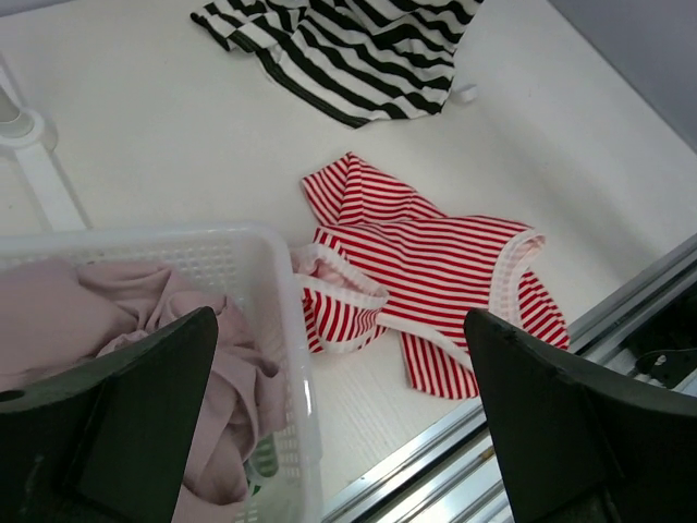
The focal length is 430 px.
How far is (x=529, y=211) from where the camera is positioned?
21.59 inches

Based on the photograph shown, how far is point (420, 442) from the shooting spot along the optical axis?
16.65 inches

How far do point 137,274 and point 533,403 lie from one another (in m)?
0.341

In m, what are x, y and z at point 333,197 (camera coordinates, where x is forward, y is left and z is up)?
(0.503, 0.019, 0.080)

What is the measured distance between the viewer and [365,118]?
0.560 m

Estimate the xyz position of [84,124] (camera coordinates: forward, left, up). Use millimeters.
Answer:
(501, 317, 168)

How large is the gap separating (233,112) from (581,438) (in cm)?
54.8

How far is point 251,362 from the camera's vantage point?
35.3 cm

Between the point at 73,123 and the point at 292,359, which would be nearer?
the point at 292,359

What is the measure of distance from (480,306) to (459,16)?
39.0 cm

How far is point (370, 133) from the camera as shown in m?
0.558

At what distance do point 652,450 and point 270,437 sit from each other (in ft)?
1.149

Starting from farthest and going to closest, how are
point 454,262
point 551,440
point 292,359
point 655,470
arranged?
point 454,262, point 292,359, point 551,440, point 655,470

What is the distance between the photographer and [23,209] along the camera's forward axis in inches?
17.77

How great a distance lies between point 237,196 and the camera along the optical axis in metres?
0.495

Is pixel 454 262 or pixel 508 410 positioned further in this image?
pixel 454 262

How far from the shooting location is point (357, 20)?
1.994 feet

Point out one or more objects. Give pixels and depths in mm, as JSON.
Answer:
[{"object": "pale pink cloth", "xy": [121, 300], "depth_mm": 337}]
